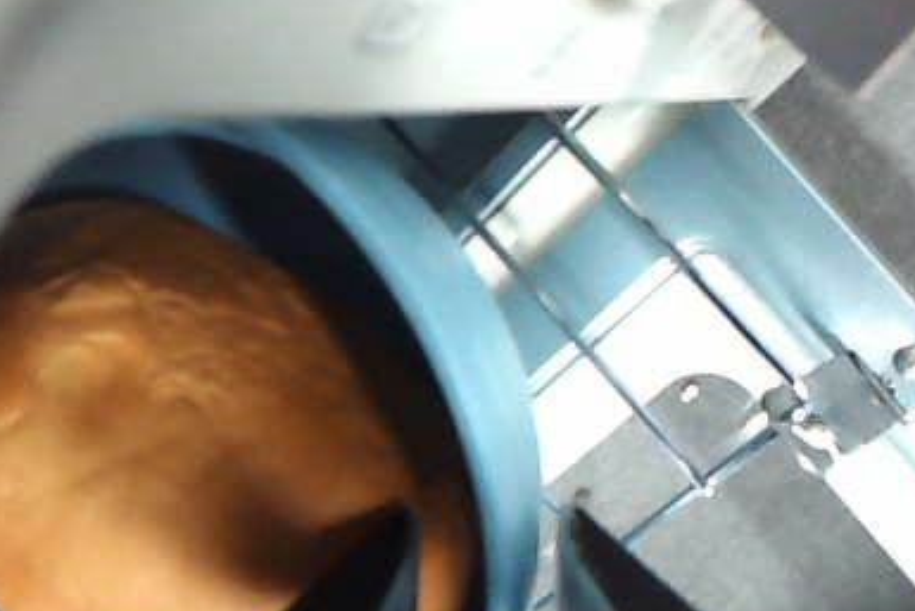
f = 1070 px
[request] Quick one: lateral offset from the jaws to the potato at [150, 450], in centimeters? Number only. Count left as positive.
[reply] 3.8
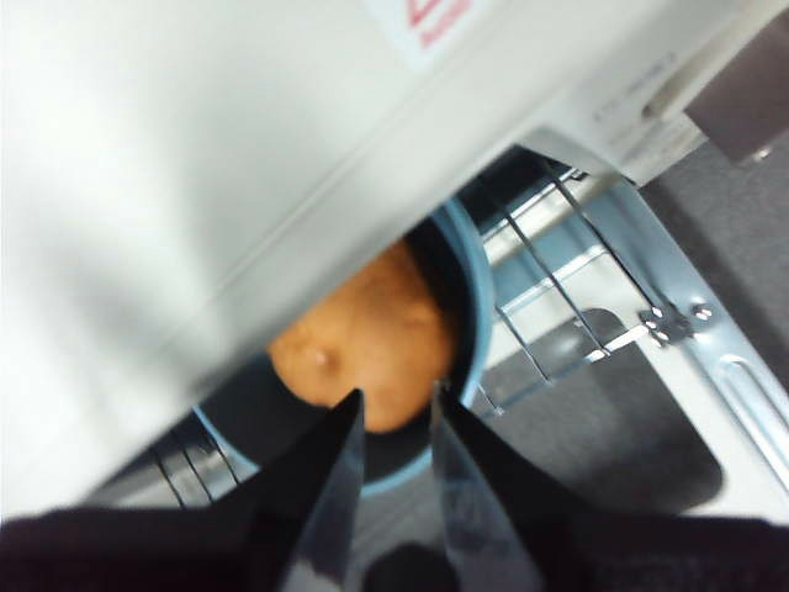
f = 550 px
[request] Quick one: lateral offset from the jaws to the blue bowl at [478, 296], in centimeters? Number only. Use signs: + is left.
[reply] -2.2
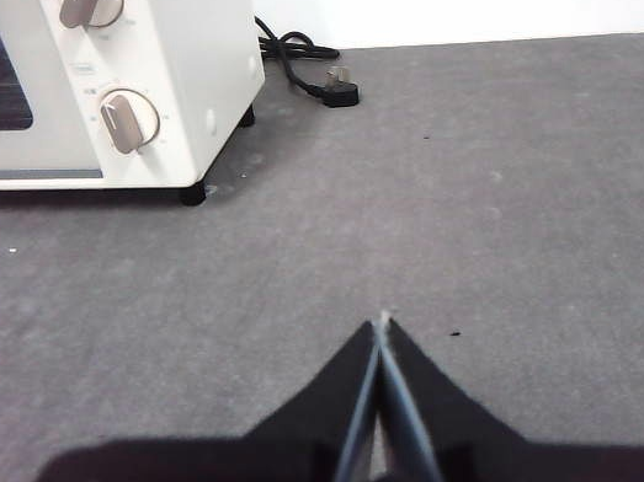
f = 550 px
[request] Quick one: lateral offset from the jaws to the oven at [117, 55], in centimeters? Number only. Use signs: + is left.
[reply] 15.5
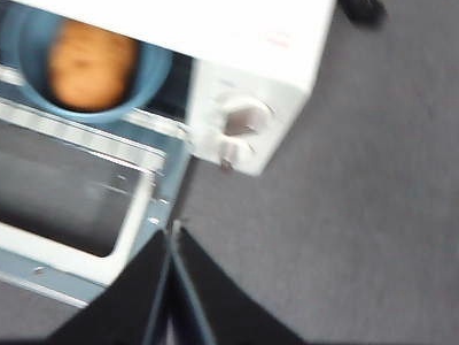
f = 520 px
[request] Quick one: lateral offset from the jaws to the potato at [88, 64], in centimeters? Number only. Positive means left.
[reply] 6.4
